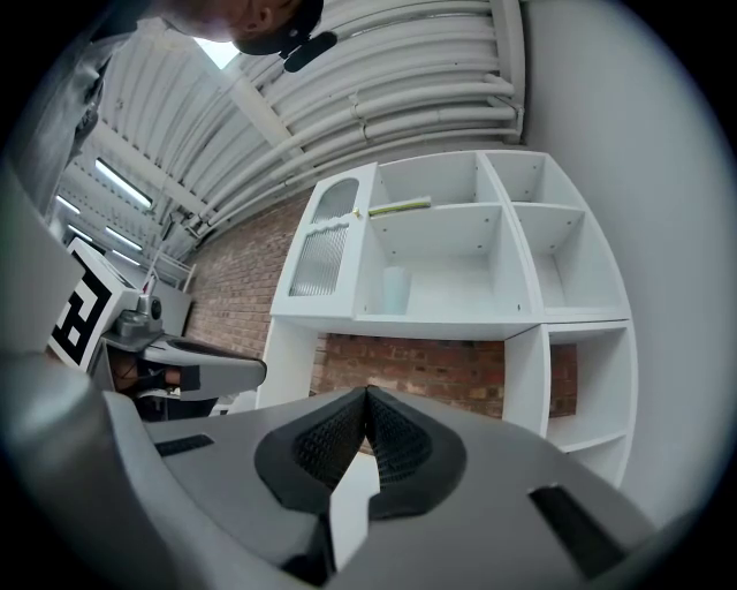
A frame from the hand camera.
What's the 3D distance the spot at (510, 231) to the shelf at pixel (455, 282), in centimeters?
26.7 cm
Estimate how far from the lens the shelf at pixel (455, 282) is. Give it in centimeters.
58.4 cm
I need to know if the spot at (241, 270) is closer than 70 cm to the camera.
no
